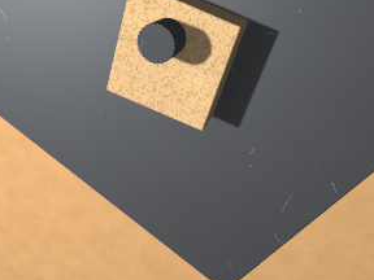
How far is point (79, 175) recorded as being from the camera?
0.494 meters

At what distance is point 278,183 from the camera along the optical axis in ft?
1.409

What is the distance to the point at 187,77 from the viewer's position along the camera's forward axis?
0.371 m

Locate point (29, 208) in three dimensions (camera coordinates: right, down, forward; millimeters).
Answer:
(-528, 232, 1483)

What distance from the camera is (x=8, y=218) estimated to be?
152.7 cm

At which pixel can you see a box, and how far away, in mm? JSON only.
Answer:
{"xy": [190, 69], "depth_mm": 368}

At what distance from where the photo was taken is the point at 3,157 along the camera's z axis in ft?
4.682

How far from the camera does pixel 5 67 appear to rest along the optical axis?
18.37 inches

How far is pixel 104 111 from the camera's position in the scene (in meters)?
0.453

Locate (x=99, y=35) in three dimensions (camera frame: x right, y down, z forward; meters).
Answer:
(-0.081, -0.097, 0.424)

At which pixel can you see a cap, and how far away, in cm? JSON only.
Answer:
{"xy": [161, 40], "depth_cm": 33.2}

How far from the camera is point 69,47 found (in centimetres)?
43.8
